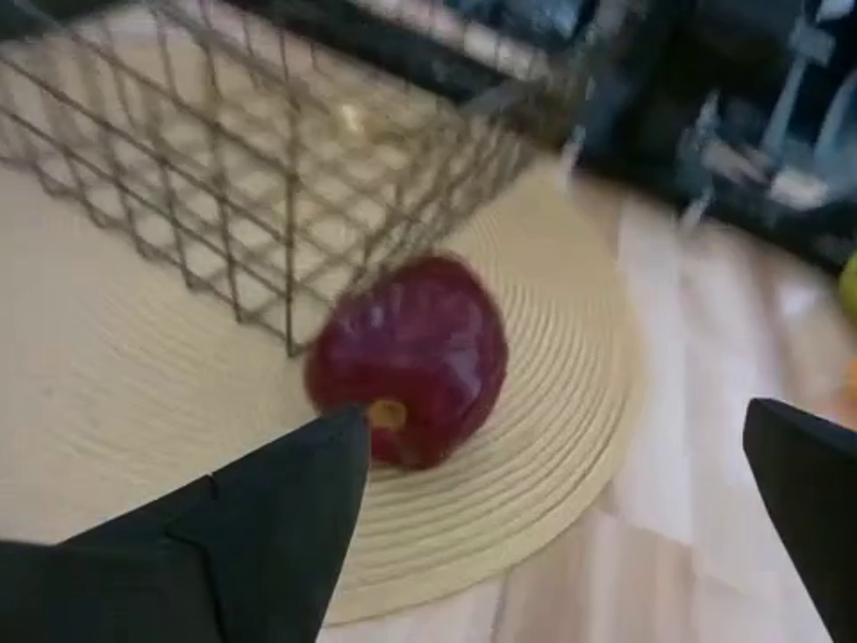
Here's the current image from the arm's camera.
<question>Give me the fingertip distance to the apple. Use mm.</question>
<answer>86mm</answer>
